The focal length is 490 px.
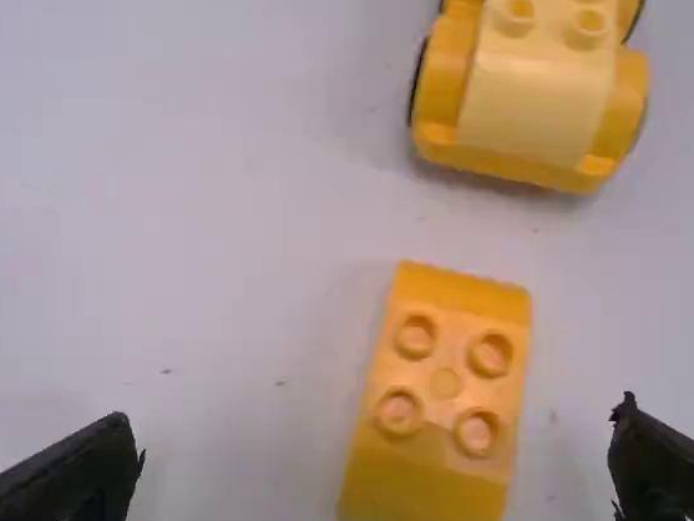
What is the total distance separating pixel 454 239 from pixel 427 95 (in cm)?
3.9

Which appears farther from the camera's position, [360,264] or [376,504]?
[360,264]

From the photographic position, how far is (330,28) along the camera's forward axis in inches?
6.68

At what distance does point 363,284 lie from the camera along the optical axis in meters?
0.131

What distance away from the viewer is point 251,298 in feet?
0.428

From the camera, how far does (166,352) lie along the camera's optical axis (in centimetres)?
12.6

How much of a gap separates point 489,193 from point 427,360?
0.206 feet

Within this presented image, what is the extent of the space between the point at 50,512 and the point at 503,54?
0.122m

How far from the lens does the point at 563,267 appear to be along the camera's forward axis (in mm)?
131

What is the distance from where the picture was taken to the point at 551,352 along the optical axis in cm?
12.2

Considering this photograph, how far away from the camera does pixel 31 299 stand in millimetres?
132

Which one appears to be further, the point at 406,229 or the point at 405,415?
the point at 406,229

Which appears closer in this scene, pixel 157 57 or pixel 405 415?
pixel 405 415

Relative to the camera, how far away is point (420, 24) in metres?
0.169

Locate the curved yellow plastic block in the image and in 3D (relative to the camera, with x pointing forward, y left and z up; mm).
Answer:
[445, 426], at (94, -19, -33)

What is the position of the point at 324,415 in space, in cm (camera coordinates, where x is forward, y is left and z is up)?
(11.8, 0.5, -3.8)

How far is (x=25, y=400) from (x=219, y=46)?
0.122 m

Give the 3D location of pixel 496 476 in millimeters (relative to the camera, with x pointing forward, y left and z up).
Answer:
(91, -29, -42)
